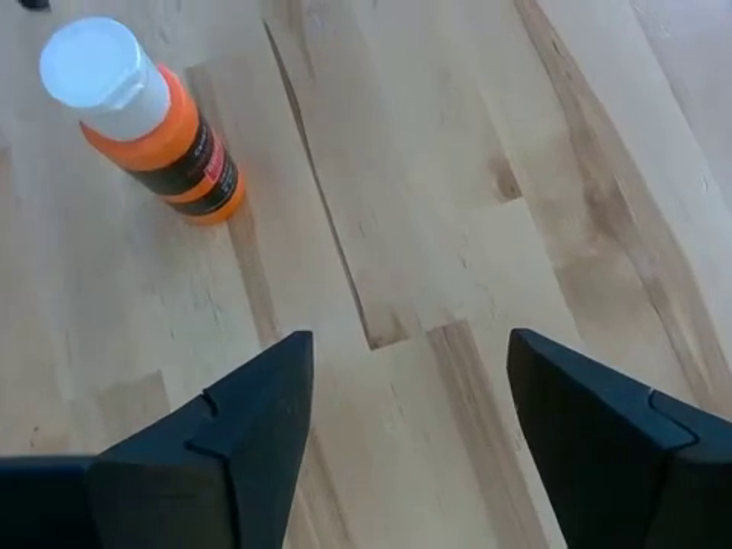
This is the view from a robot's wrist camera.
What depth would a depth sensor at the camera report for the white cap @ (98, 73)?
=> 5.1 inches
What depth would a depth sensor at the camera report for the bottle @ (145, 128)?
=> 5.6 inches
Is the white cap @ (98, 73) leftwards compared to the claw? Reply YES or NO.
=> YES
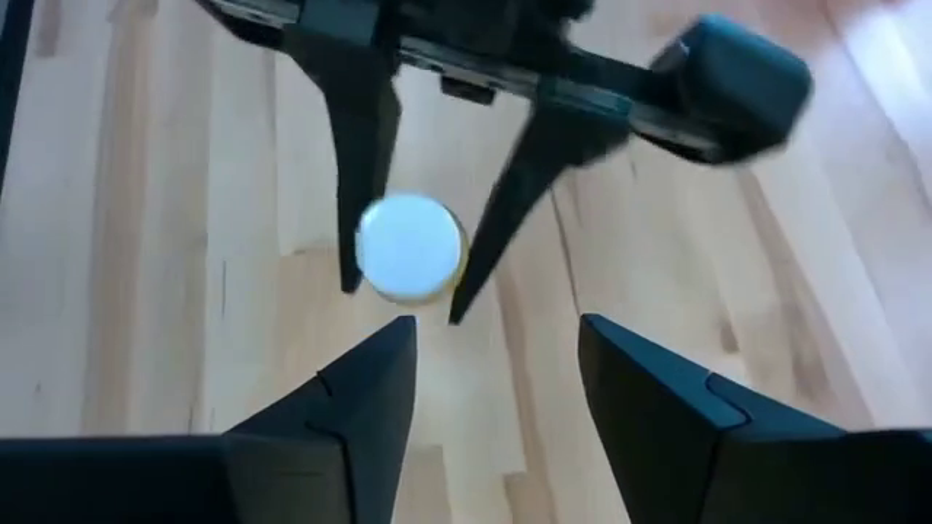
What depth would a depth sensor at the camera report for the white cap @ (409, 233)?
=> 4.8 inches
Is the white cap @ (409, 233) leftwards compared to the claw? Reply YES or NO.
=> YES
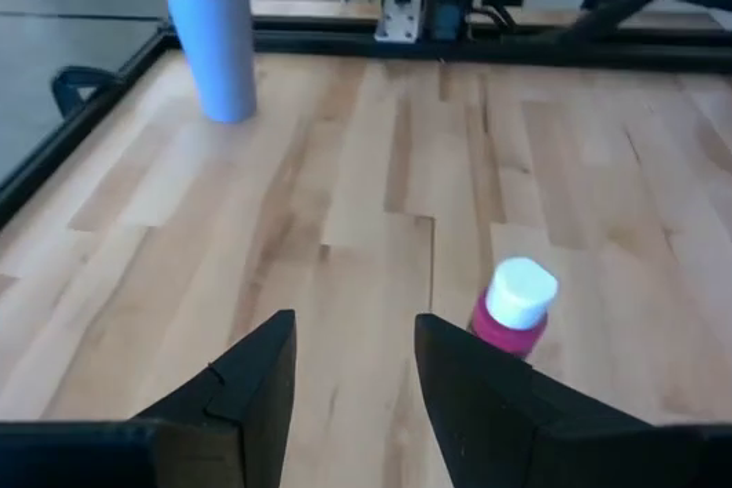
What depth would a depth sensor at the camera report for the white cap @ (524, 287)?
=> 7.7 inches
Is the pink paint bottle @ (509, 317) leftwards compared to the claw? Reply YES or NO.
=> NO
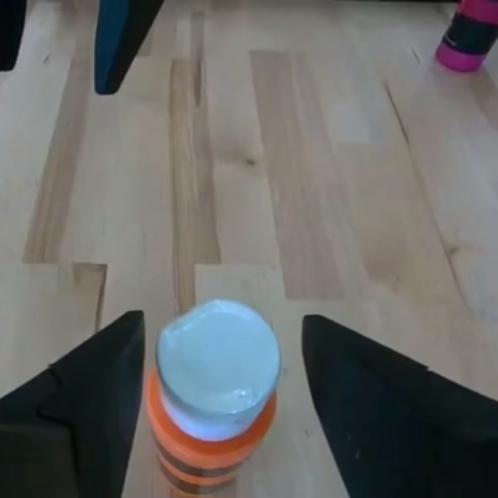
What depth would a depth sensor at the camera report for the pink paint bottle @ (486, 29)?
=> 12.2 inches
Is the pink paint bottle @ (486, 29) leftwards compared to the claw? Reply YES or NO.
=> NO
